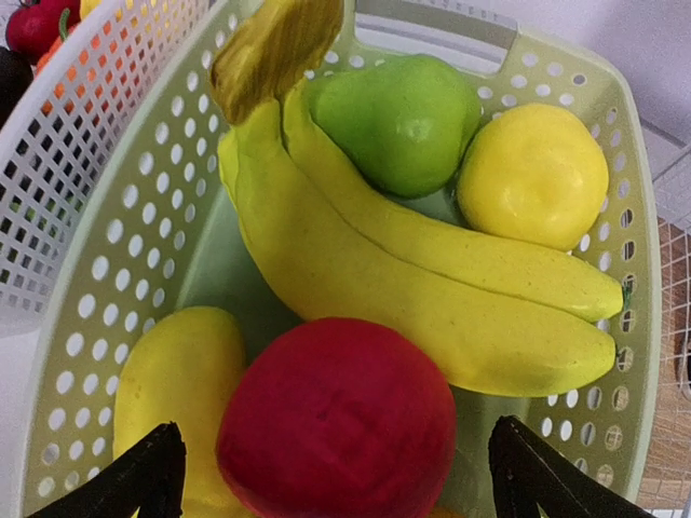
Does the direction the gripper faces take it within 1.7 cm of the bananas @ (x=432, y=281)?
No

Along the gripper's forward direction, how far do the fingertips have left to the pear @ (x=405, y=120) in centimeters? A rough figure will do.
10 cm

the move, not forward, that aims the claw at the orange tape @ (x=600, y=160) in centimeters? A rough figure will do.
Not visible

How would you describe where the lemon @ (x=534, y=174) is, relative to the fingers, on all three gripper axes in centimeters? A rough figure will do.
Right: 8 cm, up: 6 cm, forward: 7 cm

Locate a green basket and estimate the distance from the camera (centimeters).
(x=637, y=227), 12 cm

